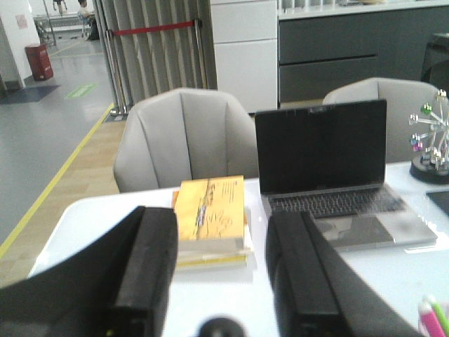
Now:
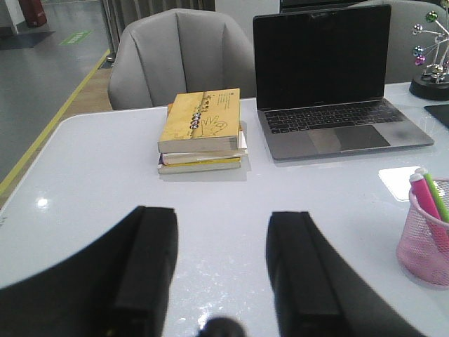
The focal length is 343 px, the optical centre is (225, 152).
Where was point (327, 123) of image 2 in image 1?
[331, 212]
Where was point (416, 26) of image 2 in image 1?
[412, 117]
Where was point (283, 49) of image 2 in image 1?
[285, 139]
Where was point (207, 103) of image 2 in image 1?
[211, 194]
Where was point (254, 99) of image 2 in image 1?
[257, 181]
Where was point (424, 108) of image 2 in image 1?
[426, 194]
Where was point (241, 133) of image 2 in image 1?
[246, 227]
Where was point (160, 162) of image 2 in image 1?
hidden
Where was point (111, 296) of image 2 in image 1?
on the gripper
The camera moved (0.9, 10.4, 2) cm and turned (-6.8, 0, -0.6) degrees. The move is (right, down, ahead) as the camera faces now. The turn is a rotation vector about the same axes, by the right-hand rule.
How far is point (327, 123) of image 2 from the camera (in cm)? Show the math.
In image 1: (331, 212)
Lens distortion: small
Without the rotation = (331, 212) rotated by (6.8, 0, 0.6) degrees = (329, 172)
Parallax in y = 172 - 123 = 49 px
Pixels from centre = 172 - 152 = 20 px
Depth = (focal length × move down - pixels from centre × move ahead) / parallax = (343 × 10.4 - 20 × 2) / 49 = (3567.2 - 40) / 49 = 3527.2 / 49 = 72.0 cm
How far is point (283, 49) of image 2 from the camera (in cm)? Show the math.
In image 1: (285, 139)
Lens distortion: small
Without the rotation = (285, 139) rotated by (6.8, 0, 0.6) degrees = (286, 98)
Parallax in y = 98 - 49 = 49 px
Pixels from centre = 98 - 152 = -54 px
Depth = (focal length × move down - pixels from centre × move ahead) / parallax = (343 × 10.4 - (-54) × 2) / 49 = (3567.2 - (-108)) / 49 = 3675.2 / 49 = 75.0 cm
